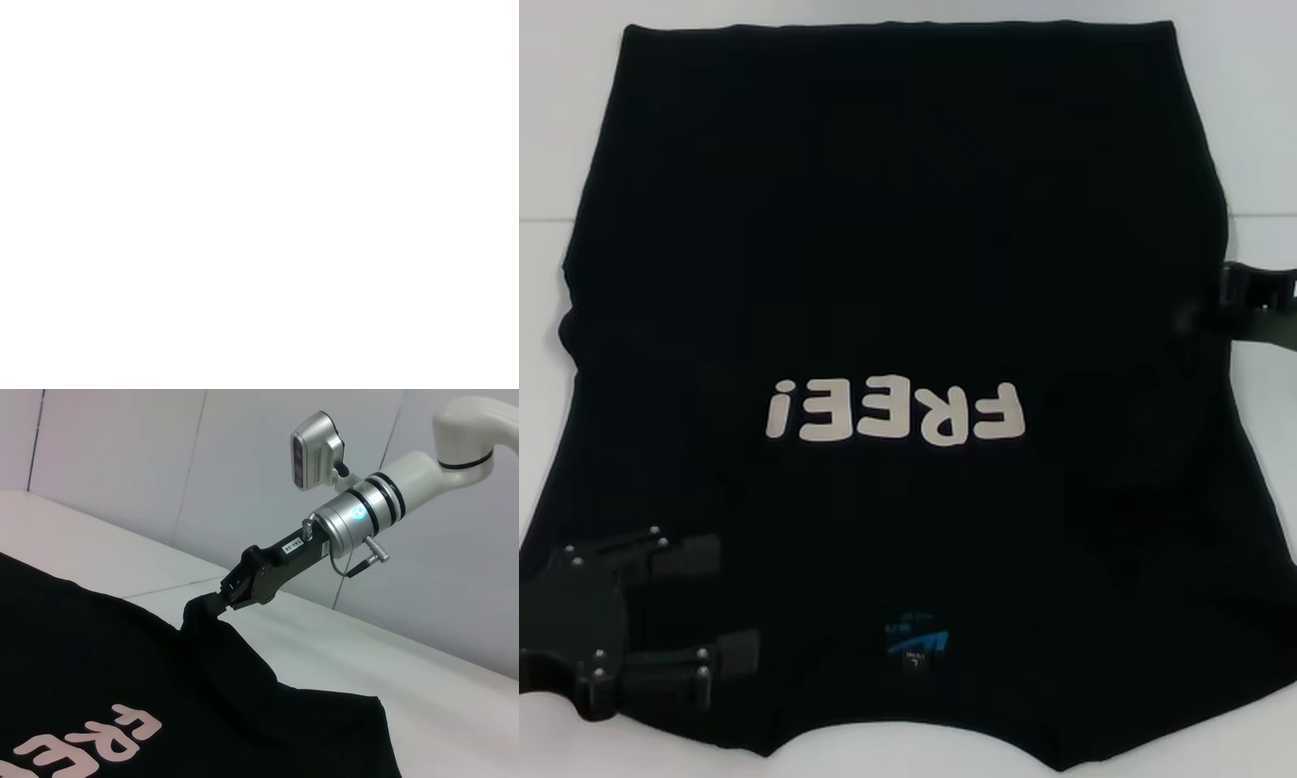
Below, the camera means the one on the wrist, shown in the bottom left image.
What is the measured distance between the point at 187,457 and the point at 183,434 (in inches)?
1.70

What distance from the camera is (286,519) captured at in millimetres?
888

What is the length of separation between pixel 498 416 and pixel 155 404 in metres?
0.661

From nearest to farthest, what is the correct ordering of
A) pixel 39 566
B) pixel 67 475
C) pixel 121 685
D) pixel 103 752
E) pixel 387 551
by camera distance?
1. pixel 103 752
2. pixel 121 685
3. pixel 39 566
4. pixel 387 551
5. pixel 67 475

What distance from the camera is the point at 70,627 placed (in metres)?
0.508

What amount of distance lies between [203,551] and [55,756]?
666 mm

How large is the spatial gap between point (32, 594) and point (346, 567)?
0.509 metres

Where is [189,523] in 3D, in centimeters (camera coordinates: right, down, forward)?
(-12.6, -12.3, 96.5)

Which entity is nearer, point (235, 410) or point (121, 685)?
point (121, 685)

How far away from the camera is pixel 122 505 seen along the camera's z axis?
101.4cm

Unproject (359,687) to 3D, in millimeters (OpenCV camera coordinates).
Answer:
(122, 117, 572)

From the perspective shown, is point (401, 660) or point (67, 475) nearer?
point (401, 660)

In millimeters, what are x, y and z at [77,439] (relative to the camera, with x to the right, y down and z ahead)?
(-361, -302, 1022)

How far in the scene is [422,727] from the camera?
0.519m

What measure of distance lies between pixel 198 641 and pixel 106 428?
650 millimetres

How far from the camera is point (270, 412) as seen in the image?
0.863m

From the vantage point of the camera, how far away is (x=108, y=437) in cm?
99.6

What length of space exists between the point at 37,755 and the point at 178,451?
723 mm

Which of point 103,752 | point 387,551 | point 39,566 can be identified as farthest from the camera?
point 387,551

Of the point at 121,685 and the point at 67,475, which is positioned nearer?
the point at 121,685

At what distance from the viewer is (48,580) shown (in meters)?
0.613

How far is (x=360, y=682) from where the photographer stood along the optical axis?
0.591 m

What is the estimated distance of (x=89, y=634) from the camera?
0.506m
